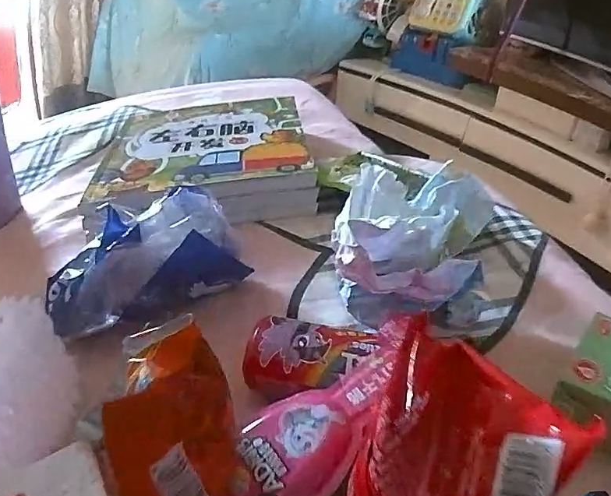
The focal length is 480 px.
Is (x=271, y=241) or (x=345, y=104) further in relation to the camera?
(x=345, y=104)

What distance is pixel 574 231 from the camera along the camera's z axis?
40.56 inches

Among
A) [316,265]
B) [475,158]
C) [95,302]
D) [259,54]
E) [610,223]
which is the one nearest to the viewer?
[95,302]

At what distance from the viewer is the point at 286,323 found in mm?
203

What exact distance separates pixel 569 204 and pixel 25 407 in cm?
113.2

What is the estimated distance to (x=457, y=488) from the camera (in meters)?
0.111

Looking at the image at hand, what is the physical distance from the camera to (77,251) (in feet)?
1.015

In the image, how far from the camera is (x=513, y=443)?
10.8cm

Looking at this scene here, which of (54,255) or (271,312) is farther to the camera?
(54,255)

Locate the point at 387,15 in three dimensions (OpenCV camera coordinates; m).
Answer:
(0.216, -0.794, 1.478)

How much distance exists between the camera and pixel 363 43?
1580mm

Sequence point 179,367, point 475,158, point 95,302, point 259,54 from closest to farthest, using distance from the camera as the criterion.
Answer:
point 179,367, point 95,302, point 475,158, point 259,54

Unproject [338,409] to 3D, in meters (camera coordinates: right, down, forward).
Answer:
(0.011, 0.057, 0.166)

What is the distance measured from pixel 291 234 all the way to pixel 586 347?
188mm

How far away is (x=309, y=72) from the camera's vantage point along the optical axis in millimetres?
1568

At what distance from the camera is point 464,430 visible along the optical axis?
4.55 inches

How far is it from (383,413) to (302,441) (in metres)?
0.047

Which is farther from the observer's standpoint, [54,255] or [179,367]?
[54,255]

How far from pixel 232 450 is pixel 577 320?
0.188 meters

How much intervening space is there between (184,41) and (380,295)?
1.518m

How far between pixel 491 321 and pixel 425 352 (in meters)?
0.125

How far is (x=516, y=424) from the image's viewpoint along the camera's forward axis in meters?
0.111

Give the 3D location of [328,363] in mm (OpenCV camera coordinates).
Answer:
(9, 45, 184)
